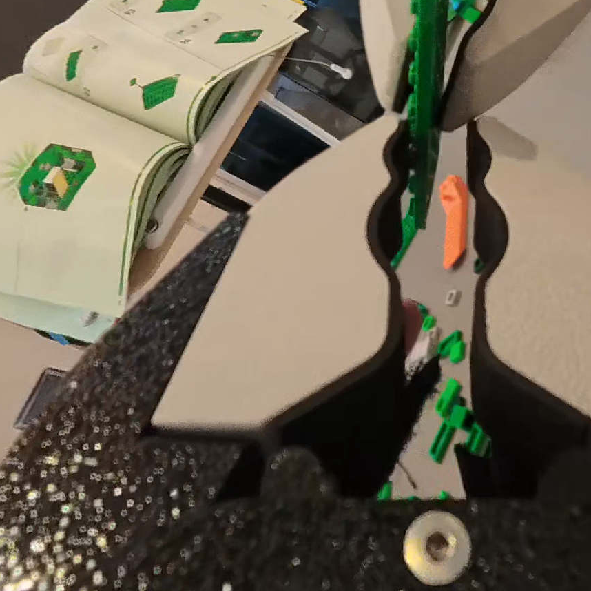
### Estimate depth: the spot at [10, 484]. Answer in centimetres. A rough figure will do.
7 centimetres.

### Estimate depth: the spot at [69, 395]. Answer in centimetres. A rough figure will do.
8 centimetres.

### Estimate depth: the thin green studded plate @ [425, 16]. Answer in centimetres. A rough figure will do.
10 centimetres.

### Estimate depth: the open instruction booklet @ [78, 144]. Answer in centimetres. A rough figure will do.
48 centimetres.

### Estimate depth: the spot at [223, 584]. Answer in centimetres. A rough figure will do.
6 centimetres.

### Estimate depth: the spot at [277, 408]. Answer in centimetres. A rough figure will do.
7 centimetres.

